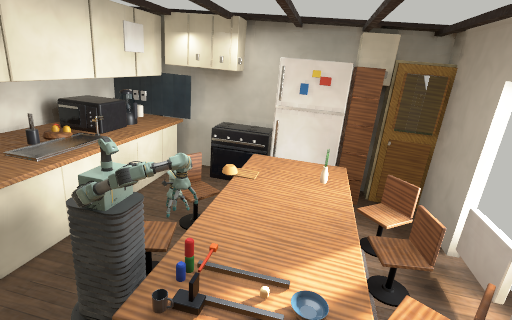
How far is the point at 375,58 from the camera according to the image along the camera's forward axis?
425.3 cm

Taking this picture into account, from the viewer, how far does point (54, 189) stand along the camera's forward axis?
9.903 ft

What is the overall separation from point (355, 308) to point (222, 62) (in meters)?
3.92

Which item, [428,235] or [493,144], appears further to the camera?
[493,144]

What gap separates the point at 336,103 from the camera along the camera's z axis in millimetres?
4334

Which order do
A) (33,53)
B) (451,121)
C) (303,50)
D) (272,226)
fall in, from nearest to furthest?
(272,226) < (33,53) < (451,121) < (303,50)

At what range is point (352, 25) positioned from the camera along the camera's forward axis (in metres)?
4.44

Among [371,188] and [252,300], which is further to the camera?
[371,188]

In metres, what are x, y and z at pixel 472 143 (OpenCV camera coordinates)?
(2.478, -0.189, 3.380)

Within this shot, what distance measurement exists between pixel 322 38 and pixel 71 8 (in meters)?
3.42

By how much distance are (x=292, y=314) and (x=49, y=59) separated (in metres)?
3.33

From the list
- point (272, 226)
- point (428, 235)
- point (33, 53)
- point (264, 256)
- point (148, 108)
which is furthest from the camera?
point (148, 108)

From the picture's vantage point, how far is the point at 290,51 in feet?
15.96

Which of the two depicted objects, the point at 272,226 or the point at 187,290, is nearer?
the point at 187,290

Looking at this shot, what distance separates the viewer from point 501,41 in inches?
122.74

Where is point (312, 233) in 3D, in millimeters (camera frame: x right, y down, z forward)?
(448, 583, 2342)

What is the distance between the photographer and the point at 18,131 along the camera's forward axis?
3.80 meters

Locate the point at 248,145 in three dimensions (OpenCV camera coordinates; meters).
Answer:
(-0.125, -0.242, 4.921)

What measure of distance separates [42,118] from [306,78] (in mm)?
3823

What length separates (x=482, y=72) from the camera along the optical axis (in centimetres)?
340.2

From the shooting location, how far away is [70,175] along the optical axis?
10.471 feet

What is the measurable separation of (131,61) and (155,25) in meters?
0.88

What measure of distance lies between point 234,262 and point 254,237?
1.089ft
